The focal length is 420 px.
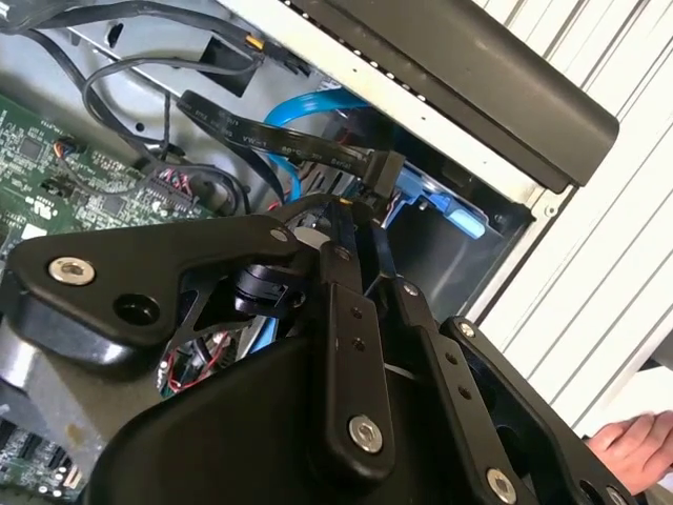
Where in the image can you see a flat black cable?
(264, 136)

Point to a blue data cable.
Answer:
[306, 110]

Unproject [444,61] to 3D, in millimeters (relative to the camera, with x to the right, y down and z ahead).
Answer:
(36, -63, 138)

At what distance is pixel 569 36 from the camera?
0.292m

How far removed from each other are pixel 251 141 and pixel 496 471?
106 millimetres

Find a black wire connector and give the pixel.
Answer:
(381, 169)

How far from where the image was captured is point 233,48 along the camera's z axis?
18.7 cm

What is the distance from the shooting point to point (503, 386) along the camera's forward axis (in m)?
0.102

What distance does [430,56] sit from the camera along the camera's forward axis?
0.137 m

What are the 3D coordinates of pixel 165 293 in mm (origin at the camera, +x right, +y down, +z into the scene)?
(-31, 8, 76)

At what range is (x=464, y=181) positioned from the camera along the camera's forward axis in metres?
0.160

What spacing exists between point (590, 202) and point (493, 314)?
11.9cm

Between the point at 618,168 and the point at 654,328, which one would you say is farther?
the point at 654,328

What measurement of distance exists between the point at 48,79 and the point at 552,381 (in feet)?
1.531

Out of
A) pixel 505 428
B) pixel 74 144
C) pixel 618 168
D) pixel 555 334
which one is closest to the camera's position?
pixel 505 428

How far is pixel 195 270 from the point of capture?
8.7cm

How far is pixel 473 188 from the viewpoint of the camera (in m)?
0.165

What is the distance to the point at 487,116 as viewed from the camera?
0.144 metres

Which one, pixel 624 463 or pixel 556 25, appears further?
pixel 624 463

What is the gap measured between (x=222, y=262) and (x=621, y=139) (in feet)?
1.145
